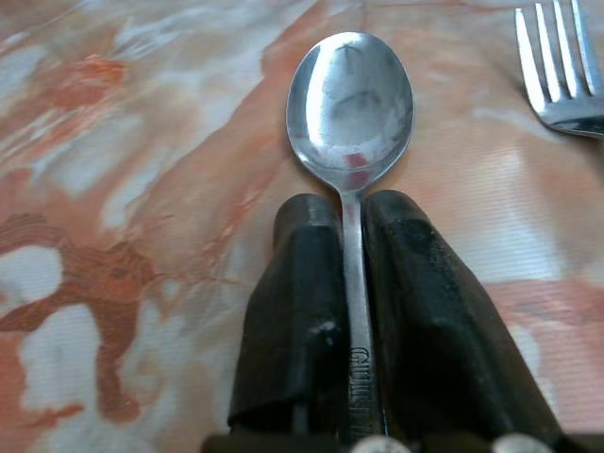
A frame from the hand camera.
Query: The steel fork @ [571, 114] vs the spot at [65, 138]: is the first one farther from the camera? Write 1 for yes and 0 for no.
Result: 0
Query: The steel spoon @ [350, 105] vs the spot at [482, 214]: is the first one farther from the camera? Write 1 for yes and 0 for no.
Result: 1
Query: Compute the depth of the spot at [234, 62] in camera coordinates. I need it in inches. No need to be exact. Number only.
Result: 7
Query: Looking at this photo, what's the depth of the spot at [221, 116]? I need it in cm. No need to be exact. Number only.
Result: 15
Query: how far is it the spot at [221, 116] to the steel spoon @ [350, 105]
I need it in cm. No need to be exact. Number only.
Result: 5
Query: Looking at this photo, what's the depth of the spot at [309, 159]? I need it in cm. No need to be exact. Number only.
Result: 13
